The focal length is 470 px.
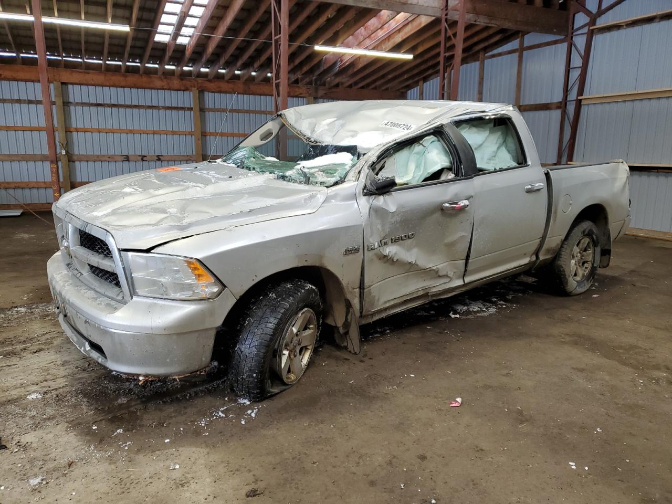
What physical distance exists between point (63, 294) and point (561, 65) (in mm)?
12341

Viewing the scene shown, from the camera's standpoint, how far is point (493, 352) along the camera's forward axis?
3600mm

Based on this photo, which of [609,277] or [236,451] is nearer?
[236,451]

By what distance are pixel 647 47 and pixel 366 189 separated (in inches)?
378

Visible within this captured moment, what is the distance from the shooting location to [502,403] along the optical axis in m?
2.88

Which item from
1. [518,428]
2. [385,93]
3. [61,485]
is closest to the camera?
[61,485]

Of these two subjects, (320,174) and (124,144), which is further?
(124,144)

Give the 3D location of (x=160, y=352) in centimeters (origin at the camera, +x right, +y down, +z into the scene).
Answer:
(-87, 50, 234)

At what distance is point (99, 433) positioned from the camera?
2.49 m

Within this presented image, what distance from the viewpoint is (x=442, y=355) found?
11.6ft

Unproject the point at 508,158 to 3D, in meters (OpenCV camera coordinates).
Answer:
(1.50, -0.81, 4.08)

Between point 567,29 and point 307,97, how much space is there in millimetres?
7551

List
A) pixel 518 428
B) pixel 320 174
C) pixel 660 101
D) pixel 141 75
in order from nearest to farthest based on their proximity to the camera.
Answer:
pixel 518 428
pixel 320 174
pixel 660 101
pixel 141 75

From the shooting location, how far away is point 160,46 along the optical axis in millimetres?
12148

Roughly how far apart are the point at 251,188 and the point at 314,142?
35.3 inches

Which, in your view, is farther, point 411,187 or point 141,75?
point 141,75

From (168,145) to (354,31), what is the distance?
632 centimetres

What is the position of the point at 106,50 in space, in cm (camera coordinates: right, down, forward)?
(-558, -490, 1148)

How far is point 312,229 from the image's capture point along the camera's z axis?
2.71 metres

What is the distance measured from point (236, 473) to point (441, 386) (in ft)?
4.74

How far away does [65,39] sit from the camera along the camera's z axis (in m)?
11.3

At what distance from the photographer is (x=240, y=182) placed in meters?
3.18

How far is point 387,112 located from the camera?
12.2ft
